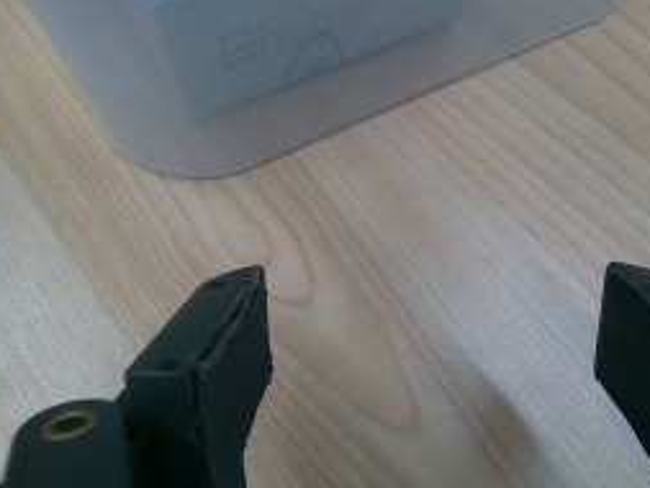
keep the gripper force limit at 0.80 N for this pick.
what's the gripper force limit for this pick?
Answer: 0.80 N
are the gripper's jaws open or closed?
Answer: open, with a gap between them
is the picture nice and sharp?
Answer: no, it's rather soft and a bit grainy.
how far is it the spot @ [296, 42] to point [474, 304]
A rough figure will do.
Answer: Roughly 0.08 m
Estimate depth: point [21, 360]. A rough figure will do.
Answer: Roughly 0.12 m
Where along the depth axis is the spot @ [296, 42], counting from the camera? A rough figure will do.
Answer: Roughly 0.14 m
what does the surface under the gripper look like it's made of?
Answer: it looks like pale wood or a wood-effect laminate.
